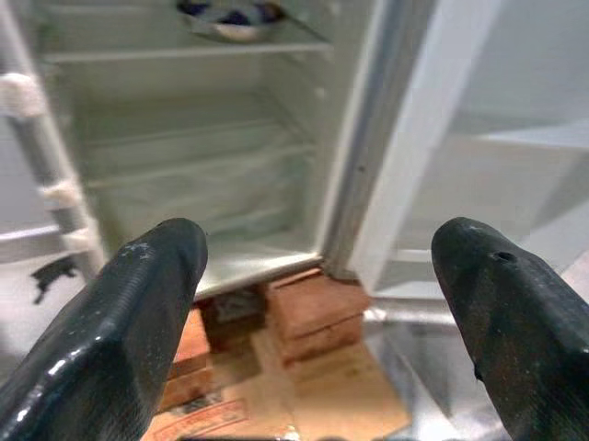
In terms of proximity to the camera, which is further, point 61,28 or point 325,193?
point 325,193

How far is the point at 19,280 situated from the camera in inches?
37.18

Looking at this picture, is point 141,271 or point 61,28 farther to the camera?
point 61,28

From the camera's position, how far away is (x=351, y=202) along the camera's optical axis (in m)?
0.659

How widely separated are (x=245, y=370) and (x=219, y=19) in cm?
70.3

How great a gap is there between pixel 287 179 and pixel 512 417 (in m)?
0.682

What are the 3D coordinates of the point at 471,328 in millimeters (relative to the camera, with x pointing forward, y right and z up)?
(82, 38, -23)

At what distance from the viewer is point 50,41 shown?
411 millimetres

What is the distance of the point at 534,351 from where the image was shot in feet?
0.205

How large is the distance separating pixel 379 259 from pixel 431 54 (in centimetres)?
33.7

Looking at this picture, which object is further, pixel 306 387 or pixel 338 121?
pixel 306 387

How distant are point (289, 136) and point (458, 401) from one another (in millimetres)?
714

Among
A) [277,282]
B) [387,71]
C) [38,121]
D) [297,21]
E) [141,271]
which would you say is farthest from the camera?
[277,282]

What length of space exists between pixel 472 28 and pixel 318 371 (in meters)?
0.742

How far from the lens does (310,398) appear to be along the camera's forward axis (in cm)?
82.9

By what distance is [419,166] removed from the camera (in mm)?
520

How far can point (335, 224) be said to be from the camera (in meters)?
0.727

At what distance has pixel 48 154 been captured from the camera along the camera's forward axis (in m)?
0.407

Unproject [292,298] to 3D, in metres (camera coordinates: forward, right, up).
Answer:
(0.785, -0.010, -0.157)

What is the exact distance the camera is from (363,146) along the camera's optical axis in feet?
1.941

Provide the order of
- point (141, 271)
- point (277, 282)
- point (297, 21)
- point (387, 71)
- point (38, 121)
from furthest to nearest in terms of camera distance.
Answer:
point (277, 282) > point (297, 21) > point (387, 71) > point (38, 121) > point (141, 271)

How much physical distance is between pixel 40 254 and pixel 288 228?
0.689m

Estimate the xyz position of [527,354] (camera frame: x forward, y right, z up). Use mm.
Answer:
(64, 39, -22)
